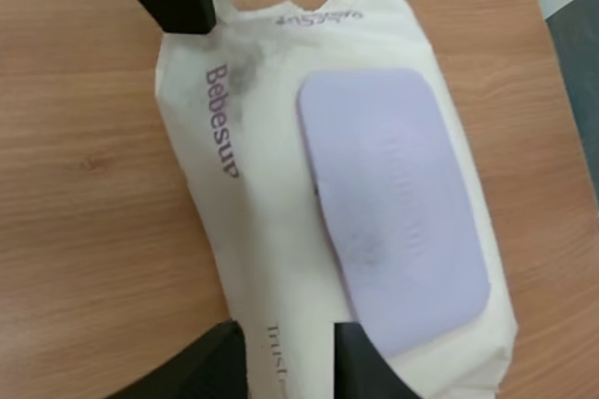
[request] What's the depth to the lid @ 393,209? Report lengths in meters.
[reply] 0.190
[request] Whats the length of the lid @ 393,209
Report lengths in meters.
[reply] 0.111
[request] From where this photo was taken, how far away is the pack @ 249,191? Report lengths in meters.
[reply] 0.180
